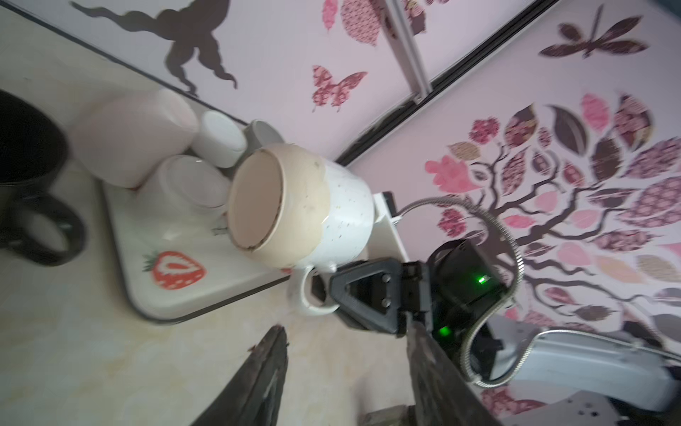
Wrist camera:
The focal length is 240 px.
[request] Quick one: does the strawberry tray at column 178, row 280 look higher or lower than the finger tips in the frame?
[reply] higher
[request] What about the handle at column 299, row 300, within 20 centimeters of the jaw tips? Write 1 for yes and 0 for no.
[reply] 1
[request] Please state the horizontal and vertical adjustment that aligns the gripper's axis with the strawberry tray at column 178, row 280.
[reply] left by 19.7 centimeters / down by 11.8 centimeters
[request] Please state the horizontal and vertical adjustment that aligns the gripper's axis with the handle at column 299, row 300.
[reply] left by 3.4 centimeters / down by 5.8 centimeters
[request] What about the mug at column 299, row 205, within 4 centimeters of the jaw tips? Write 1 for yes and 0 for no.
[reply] 0
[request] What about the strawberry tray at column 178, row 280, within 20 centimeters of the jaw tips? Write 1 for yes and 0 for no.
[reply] 0
